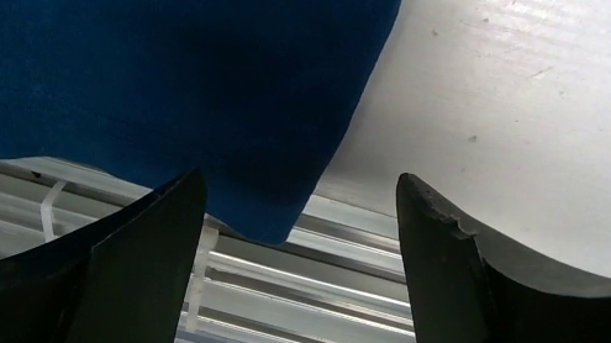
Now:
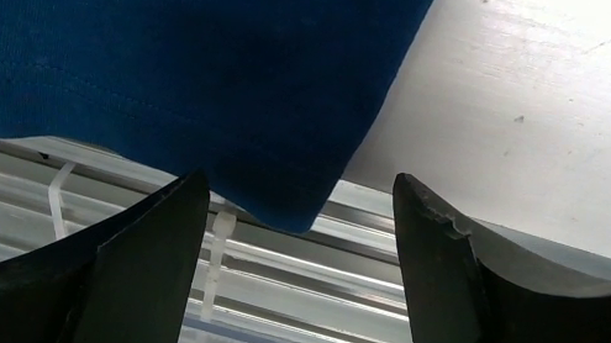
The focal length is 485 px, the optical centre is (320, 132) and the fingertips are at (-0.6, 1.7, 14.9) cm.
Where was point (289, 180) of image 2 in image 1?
[265, 195]
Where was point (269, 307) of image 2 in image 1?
[251, 317]
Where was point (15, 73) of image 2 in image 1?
[13, 99]
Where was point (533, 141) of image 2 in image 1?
[486, 158]
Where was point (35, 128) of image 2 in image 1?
[30, 150]
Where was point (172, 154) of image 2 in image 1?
[156, 172]
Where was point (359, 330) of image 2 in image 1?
[337, 338]
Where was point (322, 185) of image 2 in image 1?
[298, 196]
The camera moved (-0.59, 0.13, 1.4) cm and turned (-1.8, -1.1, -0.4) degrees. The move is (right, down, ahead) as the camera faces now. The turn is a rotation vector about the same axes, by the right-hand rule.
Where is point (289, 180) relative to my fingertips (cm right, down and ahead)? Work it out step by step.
Same point in image 1: (265, 195)
Lens distortion: small
With the camera's turn undone = (265, 195) rotated by (1.8, 1.1, 0.4) degrees = (274, 179)
Parallax in x = 274 - 289 = -15 px
Pixels from centre = 274 - 320 = -46 px
Depth = (focal length × move right - pixels from centre × move ahead) / parallax = (485 × (-0.59) - (-46) × 1.4) / (-15) = (-286.15 - (-64.4)) / (-15) = -221.75 / (-15) = 14.8 cm
Right of the camera = (x - centre x) × depth / focal length = (289 - 320) × 14.8 / 485 = -0.9 cm
Down from the camera = (y - centre y) × depth / focal length = (180 - 132) × 14.8 / 485 = 1.5 cm
From the fingertips = (right, down, depth) - fingertips = (-0.9, 1.5, 14.8) - (-0.6, 1.7, 14.9) = (-0.3, -0.2, -0.1) cm
Between the fingers? yes
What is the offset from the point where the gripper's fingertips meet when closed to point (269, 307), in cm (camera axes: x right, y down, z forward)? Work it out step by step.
Same point in image 1: (251, 317)
Lens distortion: small
With the camera's turn undone = (251, 317) rotated by (1.8, 1.1, 0.4) degrees = (260, 299)
Parallax in x = 260 - 269 = -9 px, too small to triangulate
Estimated depth ≈ 20.9 cm
Right of the camera = (x - centre x) × depth / focal length = (269 - 320) × 20.9 / 485 = -2.2 cm
Down from the camera = (y - centre y) × depth / focal length = (307 - 132) × 20.9 / 485 = 7.5 cm
From the fingertips = (right, down, depth) - fingertips = (-2.2, 7.5, 20.9) - (-0.6, 1.7, 14.9) = (-1.6, 5.8, 6.0) cm
Between the fingers? no
